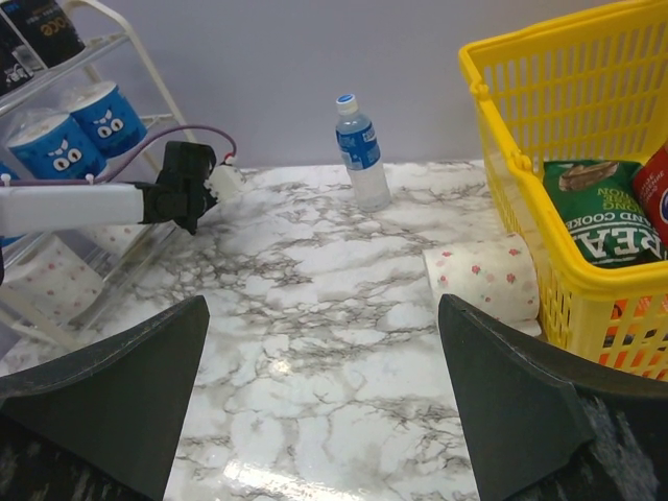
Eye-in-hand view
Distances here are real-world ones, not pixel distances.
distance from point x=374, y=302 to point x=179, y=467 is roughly 33.4 cm
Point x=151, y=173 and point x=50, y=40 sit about 36.2 cm from each other.
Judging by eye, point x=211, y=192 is 76.5 cm from the camera.
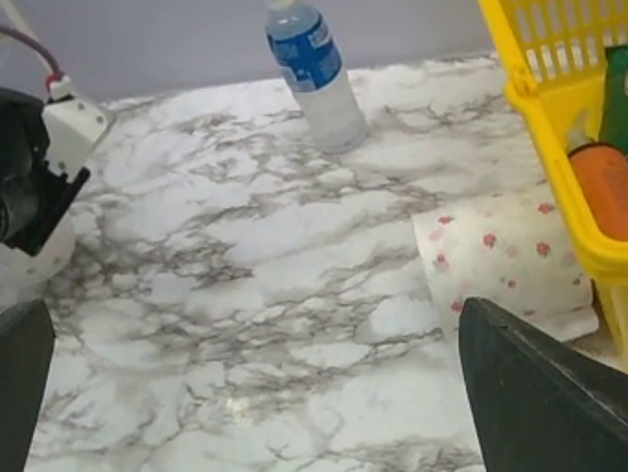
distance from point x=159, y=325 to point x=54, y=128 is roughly 23.8 cm
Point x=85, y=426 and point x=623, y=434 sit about 69.2 cm from each other.
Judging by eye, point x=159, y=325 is 75.3 cm from the camera.
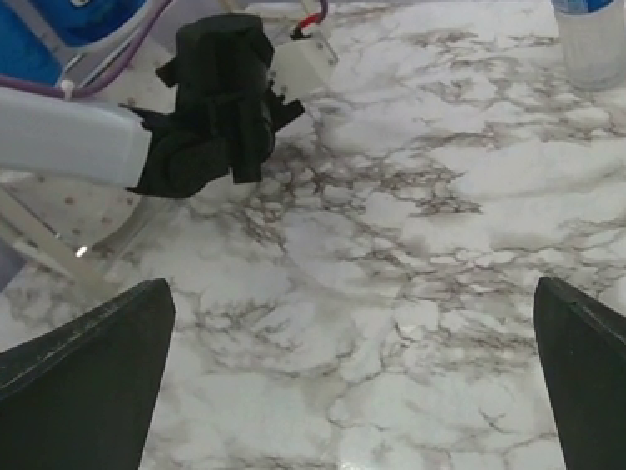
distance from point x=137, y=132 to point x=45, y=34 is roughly 27.6 cm
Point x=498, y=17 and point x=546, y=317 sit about 71.9 cm from each other.
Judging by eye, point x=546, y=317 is 13.6 cm from the camera.
